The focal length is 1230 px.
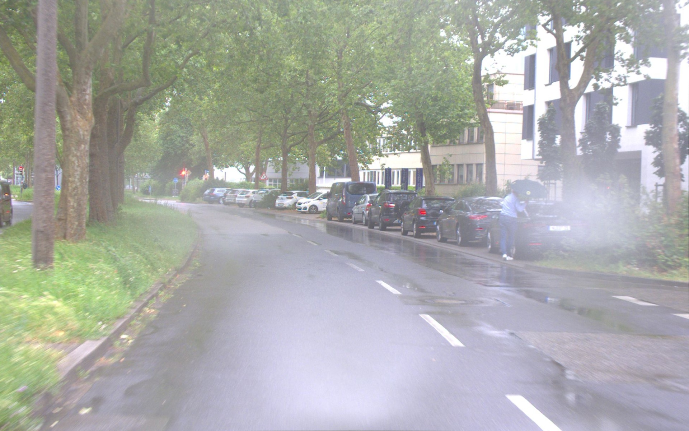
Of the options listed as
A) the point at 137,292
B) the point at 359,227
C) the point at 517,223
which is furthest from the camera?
the point at 359,227

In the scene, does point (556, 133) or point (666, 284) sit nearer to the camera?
point (666, 284)

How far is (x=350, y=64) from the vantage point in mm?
68327

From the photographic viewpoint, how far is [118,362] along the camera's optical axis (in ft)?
36.0

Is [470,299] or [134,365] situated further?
[470,299]

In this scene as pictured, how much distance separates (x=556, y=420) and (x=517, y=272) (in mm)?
20242

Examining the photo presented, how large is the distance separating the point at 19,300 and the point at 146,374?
7.97 ft

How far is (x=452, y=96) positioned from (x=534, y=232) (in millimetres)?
27784

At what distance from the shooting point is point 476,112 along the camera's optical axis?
5443cm

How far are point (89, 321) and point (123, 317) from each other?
1100mm

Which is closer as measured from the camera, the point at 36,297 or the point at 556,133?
the point at 36,297

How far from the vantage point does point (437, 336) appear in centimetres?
1306

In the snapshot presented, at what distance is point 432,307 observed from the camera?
16097 mm

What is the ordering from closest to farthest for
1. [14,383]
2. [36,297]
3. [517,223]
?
[14,383] → [36,297] → [517,223]

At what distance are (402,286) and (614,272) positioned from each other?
16.4 ft

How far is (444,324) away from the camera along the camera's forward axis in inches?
560

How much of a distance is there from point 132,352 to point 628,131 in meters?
44.1

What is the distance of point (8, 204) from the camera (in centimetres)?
4678

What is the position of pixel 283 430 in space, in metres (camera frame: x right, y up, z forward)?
(-0.38, -1.41, 7.97)

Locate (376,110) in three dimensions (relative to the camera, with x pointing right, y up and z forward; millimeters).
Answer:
(1981, 5830, 71508)

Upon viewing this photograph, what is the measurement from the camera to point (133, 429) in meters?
8.01

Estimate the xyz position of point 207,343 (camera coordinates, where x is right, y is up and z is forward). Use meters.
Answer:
(-1.34, -1.30, 12.20)

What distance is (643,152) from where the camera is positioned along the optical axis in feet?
216
